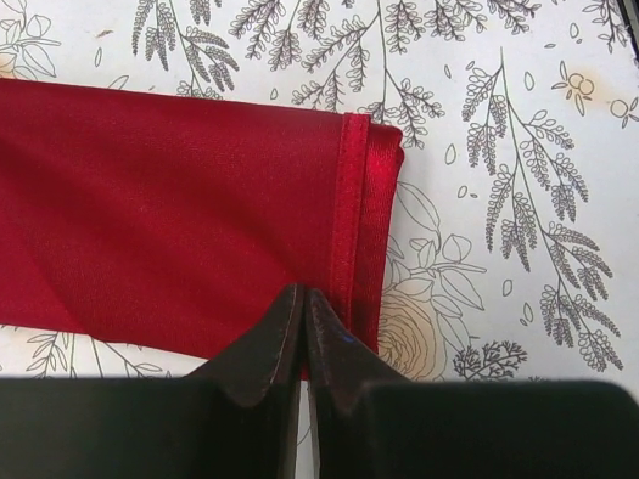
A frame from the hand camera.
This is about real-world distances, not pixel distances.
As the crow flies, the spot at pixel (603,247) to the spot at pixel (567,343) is 0.033 m.
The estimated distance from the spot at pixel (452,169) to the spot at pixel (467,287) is 0.040 m.
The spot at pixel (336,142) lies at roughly 0.148 m from the camera.
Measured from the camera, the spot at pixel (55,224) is 0.156 m away.
